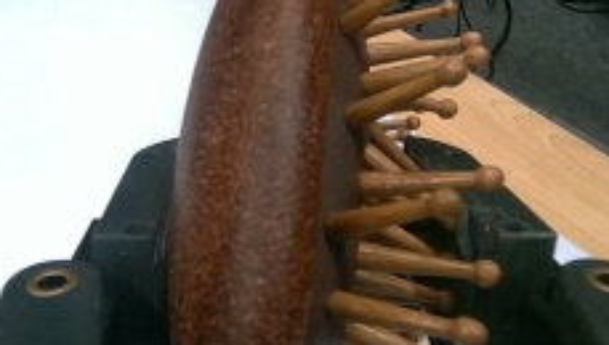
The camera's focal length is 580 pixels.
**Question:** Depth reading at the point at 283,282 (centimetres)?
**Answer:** ~6.2 cm

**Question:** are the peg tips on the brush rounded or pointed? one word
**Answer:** Rounded

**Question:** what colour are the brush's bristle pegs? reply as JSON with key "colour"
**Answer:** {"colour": "light brown"}

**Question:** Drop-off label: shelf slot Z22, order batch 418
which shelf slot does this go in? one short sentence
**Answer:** It goes in shelf slot Z22.

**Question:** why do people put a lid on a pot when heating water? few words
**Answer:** To boil it faster

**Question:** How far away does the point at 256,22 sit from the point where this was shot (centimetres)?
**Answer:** ~6.9 cm

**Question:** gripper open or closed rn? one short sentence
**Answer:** The gripper is open, with its jaws apart.

